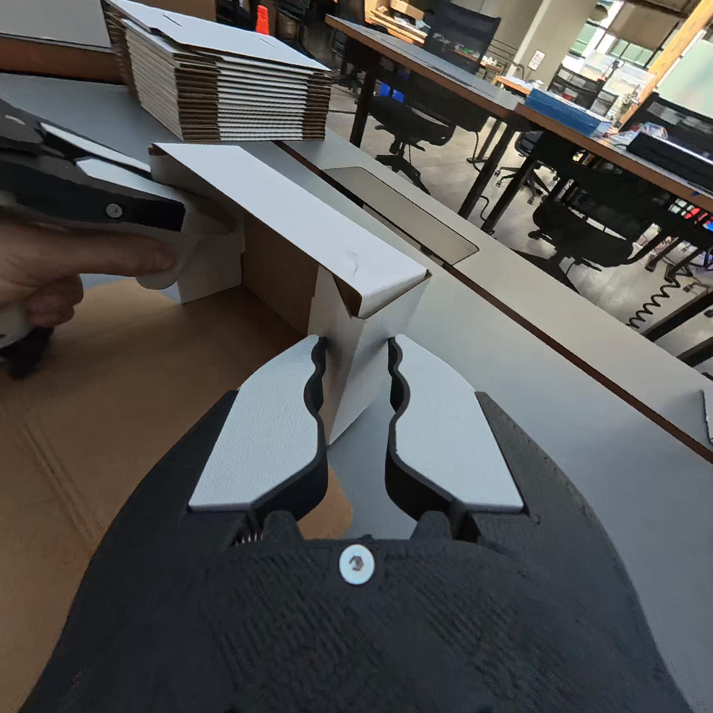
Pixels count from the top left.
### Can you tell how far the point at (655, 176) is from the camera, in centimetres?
Estimated at 105.0 centimetres.

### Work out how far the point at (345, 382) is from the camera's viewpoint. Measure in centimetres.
I'd estimate 13.8 centimetres.

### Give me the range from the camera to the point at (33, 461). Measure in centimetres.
I'd estimate 14.5 centimetres.

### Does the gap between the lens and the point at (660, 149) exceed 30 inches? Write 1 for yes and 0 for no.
1

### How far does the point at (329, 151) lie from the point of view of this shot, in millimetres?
Roughly 515 millimetres.

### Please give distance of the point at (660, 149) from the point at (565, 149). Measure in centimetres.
Roughly 31.9 centimetres in a straight line.

